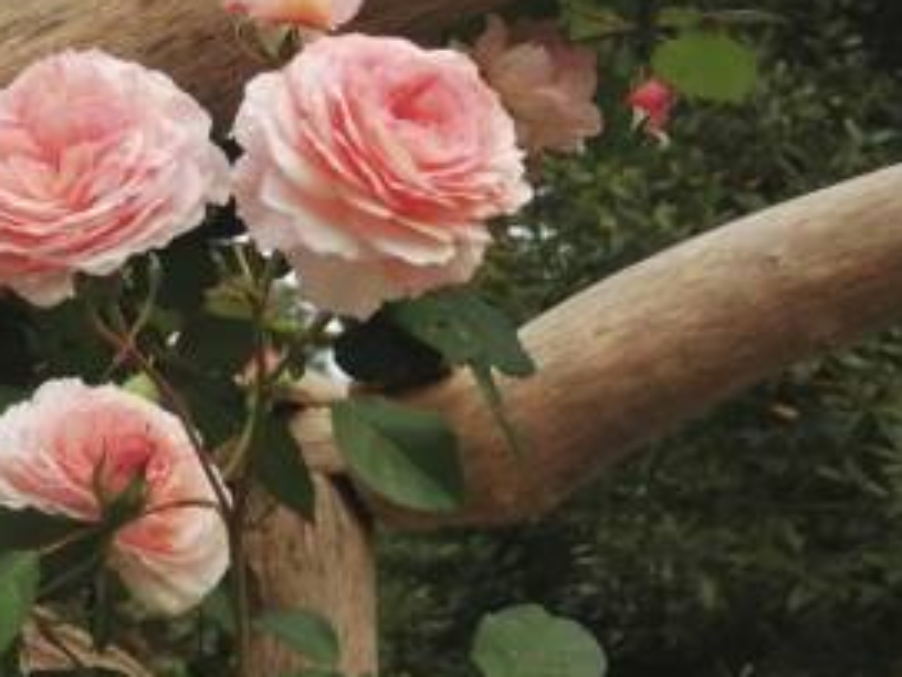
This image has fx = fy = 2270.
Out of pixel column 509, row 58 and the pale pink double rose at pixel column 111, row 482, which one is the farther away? pixel column 509, row 58
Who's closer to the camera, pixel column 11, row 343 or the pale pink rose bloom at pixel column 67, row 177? pale pink rose bloom at pixel column 67, row 177
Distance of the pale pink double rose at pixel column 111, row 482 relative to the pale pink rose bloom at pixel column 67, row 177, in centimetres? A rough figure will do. 10
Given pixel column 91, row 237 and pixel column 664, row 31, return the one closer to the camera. pixel column 91, row 237
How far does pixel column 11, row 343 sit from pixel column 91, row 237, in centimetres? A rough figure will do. 28
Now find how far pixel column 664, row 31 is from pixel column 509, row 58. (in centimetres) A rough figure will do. 16
